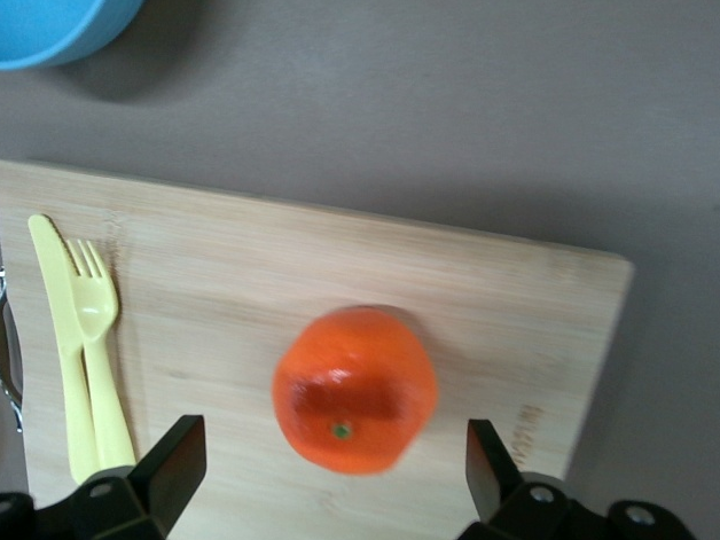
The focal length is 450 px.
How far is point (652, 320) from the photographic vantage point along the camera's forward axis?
0.732ft

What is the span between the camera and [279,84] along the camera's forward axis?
0.218m

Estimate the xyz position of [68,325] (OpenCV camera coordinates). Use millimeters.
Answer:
(-165, 31, 250)

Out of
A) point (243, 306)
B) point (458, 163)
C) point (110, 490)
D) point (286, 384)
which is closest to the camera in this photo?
point (110, 490)

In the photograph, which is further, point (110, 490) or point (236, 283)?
point (236, 283)

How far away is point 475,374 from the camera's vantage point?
23.1cm

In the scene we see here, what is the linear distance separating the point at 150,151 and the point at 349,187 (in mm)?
107

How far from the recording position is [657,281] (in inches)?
8.57

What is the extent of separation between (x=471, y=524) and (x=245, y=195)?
186mm

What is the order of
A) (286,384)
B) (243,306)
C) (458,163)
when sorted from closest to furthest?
1. (286,384)
2. (458,163)
3. (243,306)

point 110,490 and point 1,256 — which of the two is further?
point 1,256

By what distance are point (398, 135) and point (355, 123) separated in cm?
2.2

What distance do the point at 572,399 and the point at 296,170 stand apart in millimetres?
185

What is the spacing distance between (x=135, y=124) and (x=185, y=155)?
0.099ft

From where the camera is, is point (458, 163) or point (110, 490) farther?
point (458, 163)

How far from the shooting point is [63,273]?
0.243 m

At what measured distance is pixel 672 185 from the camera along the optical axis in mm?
206

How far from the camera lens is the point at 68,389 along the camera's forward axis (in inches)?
10.40

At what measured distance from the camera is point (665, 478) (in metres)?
0.245

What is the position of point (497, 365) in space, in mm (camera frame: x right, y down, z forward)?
(71, 49, 228)

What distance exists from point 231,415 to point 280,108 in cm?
17.4

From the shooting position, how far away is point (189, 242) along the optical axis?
233 millimetres

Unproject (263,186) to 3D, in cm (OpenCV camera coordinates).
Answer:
(-5.0, -4.3, 23.2)
